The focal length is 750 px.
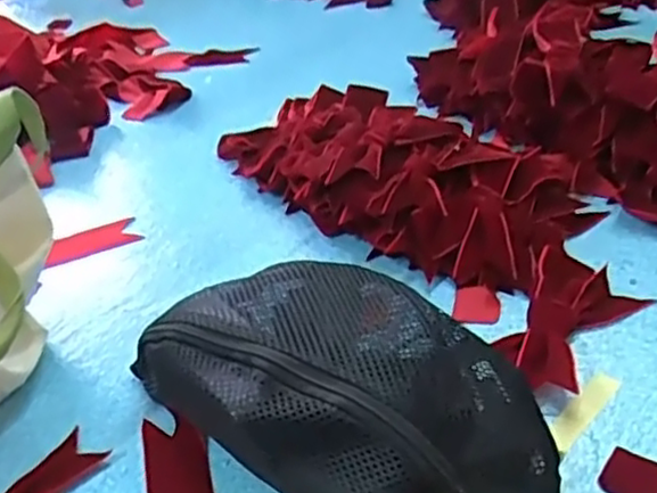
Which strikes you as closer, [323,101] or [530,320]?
[530,320]

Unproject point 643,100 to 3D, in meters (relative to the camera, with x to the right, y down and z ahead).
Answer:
(0.248, -0.113, 0.595)

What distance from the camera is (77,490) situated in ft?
1.484

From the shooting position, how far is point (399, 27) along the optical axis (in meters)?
0.982

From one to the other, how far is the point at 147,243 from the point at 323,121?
0.629ft

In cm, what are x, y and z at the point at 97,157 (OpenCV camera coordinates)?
(-23.7, -8.9, 79.5)

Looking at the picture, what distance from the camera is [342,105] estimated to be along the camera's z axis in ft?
2.305

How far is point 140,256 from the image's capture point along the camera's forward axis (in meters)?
0.643

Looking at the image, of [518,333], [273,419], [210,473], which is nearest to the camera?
[273,419]

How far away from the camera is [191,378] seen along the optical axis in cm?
43.3

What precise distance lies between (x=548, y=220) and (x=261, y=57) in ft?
1.698

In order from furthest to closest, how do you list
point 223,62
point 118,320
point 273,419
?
point 223,62
point 118,320
point 273,419

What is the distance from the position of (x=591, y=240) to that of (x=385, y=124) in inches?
7.65

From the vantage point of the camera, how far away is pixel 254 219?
67.3 cm

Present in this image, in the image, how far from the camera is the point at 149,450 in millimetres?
472

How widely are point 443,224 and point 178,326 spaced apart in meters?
0.223

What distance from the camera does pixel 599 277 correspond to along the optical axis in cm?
52.9

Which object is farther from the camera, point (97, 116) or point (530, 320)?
point (97, 116)

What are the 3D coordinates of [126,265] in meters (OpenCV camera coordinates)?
(-0.167, 0.018, 0.635)

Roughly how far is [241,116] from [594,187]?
1.233ft

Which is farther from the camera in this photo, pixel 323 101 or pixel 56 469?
pixel 323 101

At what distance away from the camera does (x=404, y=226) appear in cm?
57.0

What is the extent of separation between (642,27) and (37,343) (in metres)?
0.752
